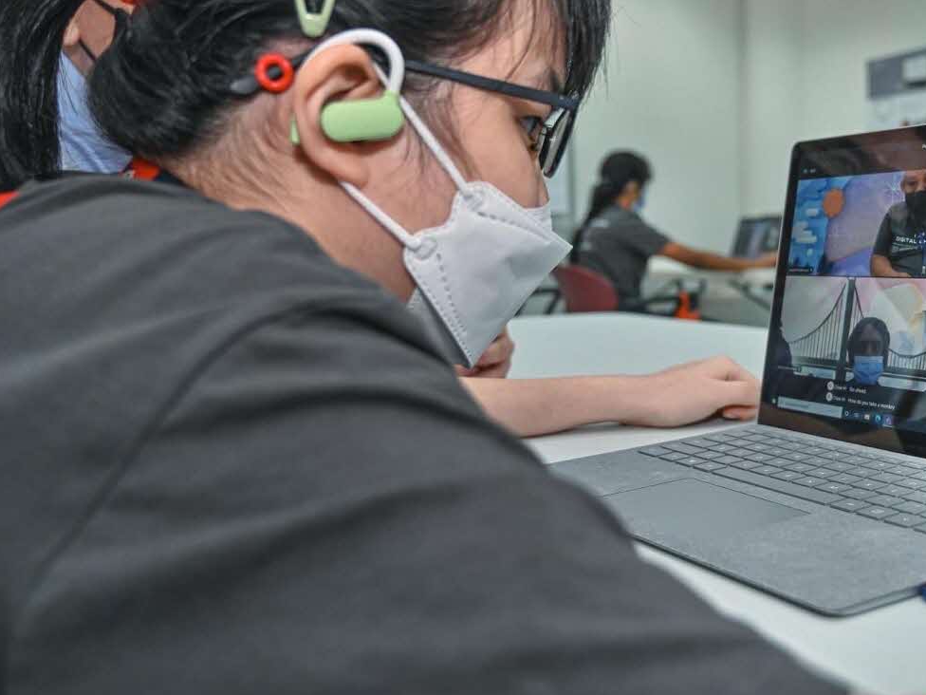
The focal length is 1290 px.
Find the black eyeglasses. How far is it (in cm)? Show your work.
Pixel: (542, 134)
Edges: (230, 84), (571, 122)
Apparent size = sqrt((571 - 230)**2 + (122 - 84)**2) = 343 px
True size ~ 15.6 cm
Distance from the camera = focal length * true size / apparent size = 1290 * 15.6 / 343 = 58.7 cm
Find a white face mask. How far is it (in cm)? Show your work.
Pixel: (466, 243)
Edges: (367, 30), (501, 330)
Apparent size = sqrt((501 - 367)**2 + (330 - 30)**2) = 329 px
True size ~ 14.9 cm
Distance from the camera = focal length * true size / apparent size = 1290 * 14.9 / 329 = 58.4 cm
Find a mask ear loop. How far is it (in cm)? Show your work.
Pixel: (411, 116)
Edges: (370, 28), (422, 253)
Apparent size = sqrt((422 - 370)**2 + (253 - 28)**2) = 231 px
True size ~ 9.0 cm
Distance from the camera = focal length * true size / apparent size = 1290 * 9.0 / 231 = 50.3 cm
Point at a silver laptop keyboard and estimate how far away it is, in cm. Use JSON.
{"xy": [876, 485], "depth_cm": 59.6}
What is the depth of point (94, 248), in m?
0.405
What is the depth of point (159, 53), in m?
0.514
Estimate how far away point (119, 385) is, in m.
0.364
